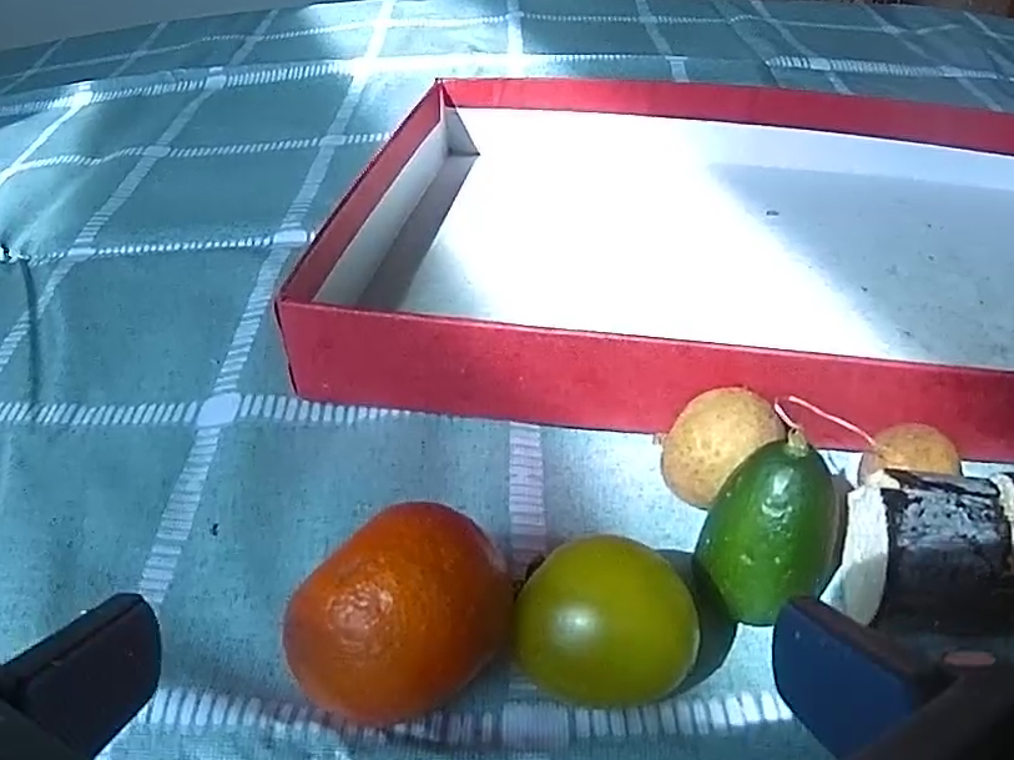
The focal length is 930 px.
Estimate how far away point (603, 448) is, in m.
0.244
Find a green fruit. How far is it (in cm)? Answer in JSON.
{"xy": [606, 624], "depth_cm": 16.6}
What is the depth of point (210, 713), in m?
0.177
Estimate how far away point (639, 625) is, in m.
0.166
